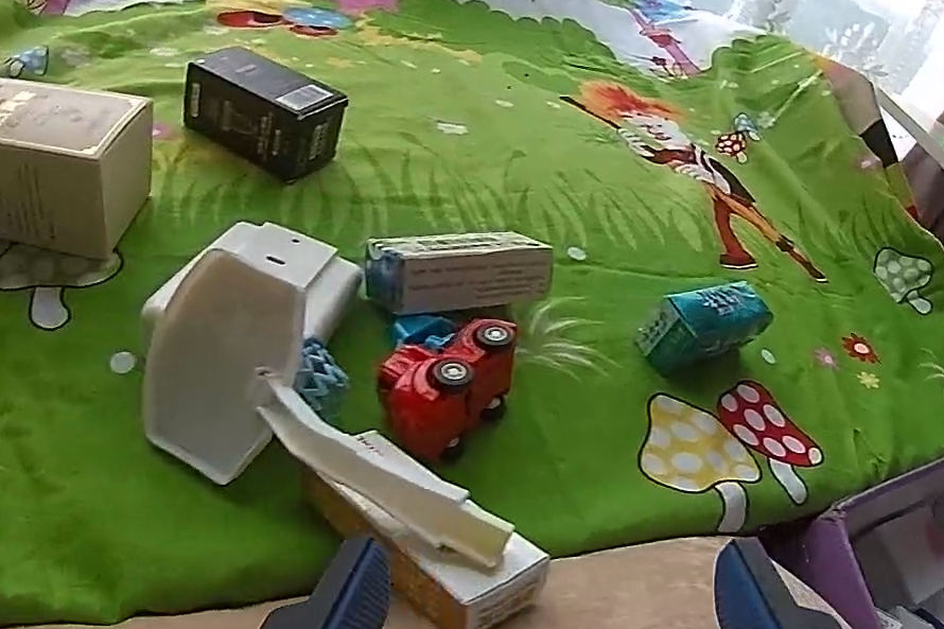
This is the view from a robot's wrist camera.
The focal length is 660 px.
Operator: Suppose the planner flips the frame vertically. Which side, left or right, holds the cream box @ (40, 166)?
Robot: Left
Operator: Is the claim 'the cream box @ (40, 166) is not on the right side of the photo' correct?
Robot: Yes
